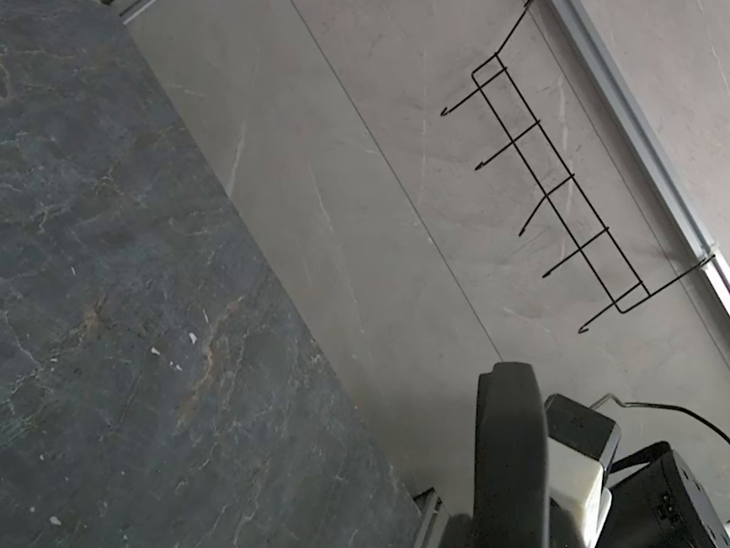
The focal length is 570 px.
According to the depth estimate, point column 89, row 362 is 49.0 centimetres from the camera.
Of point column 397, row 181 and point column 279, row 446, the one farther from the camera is point column 397, row 181.
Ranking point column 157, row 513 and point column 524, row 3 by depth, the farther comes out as point column 524, row 3.
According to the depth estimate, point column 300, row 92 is 78.3 centimetres from the camera.
